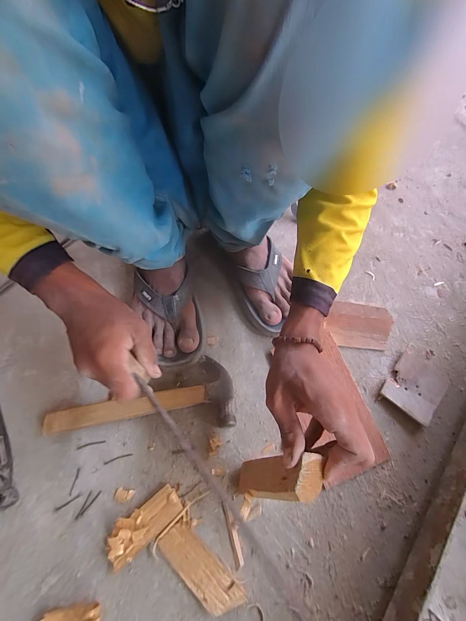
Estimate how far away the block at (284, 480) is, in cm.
29.0
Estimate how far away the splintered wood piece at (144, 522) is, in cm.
32.5
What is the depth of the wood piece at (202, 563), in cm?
31.3
